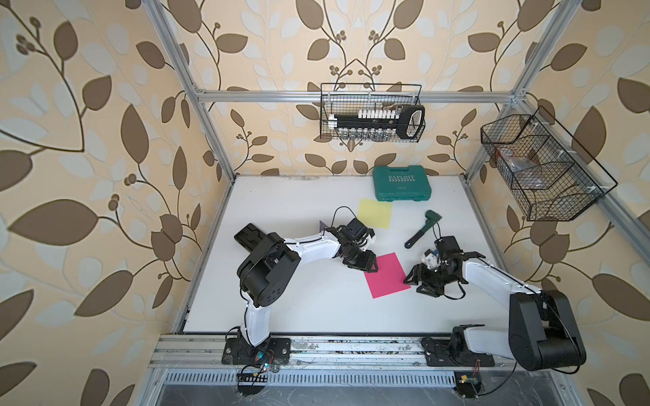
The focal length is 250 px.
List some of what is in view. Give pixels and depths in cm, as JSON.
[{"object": "black socket holder tool", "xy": [408, 120], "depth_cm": 85.4}, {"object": "aluminium front rail", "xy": [362, 351], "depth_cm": 75.9}, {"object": "plastic bag in basket", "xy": [526, 173], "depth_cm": 71.1}, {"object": "black flat tray", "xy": [252, 235], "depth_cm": 101.4}]
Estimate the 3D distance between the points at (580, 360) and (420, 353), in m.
0.418
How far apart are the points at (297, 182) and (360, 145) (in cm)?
35.0
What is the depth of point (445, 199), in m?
1.131
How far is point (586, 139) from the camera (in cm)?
68.5
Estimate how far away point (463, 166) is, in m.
1.233
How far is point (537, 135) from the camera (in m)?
0.806
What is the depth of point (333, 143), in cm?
112.8
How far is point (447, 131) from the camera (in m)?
1.078
